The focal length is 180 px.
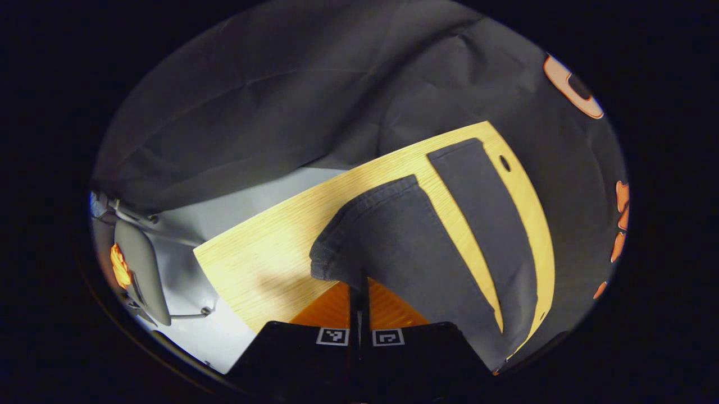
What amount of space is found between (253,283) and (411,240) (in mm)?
170

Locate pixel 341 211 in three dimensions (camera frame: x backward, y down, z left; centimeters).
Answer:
(-17.3, 0.6, 1.6)

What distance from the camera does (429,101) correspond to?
0.501 m

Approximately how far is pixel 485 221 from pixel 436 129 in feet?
1.730

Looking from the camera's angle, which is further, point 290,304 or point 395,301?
point 290,304

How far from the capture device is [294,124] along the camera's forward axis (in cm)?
48.4

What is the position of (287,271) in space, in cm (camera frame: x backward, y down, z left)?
(-14.6, 6.8, 6.5)

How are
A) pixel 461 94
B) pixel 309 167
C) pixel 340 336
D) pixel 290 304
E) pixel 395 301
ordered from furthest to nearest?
pixel 309 167
pixel 461 94
pixel 290 304
pixel 395 301
pixel 340 336

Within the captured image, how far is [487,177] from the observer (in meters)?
0.256

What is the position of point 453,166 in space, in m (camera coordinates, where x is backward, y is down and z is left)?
(-0.227, -0.064, -0.136)

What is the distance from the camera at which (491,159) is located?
279 mm

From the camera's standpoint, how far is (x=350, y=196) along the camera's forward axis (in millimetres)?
178

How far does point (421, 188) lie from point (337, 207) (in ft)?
0.339

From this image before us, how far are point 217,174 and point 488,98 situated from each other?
1.022 m

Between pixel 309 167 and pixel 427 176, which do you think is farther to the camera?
pixel 309 167

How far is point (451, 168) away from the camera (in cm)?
22.4

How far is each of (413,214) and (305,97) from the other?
437 millimetres

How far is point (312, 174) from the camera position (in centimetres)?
90.0

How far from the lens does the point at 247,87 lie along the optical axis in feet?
0.871

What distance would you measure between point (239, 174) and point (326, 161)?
42.6 cm

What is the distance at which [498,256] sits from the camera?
0.718 feet

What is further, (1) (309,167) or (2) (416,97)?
(1) (309,167)

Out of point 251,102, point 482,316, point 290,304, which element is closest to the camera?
point 290,304
